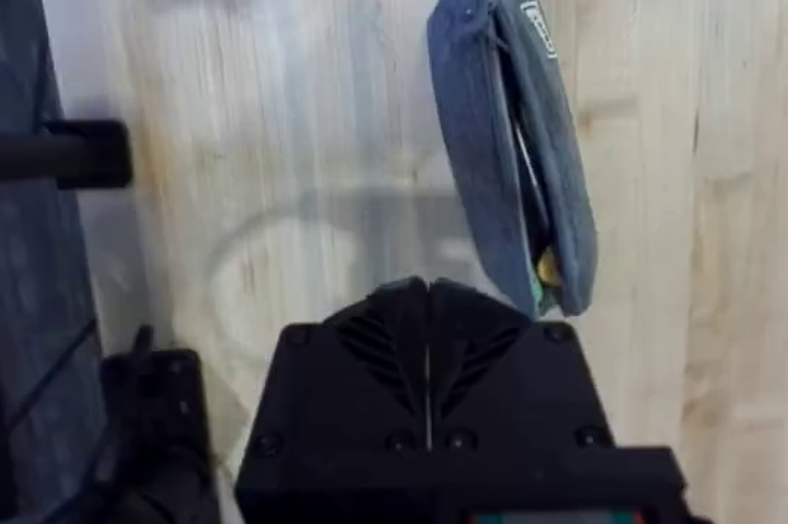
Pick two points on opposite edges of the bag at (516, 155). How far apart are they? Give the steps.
True span ~ 8.2 cm
Edges: (452, 169), (575, 143)
Span in pixels = sqrt((575 - 452)**2 + (169 - 143)**2) = 126 px
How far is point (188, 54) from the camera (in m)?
0.363
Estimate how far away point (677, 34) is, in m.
0.381
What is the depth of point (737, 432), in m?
0.448
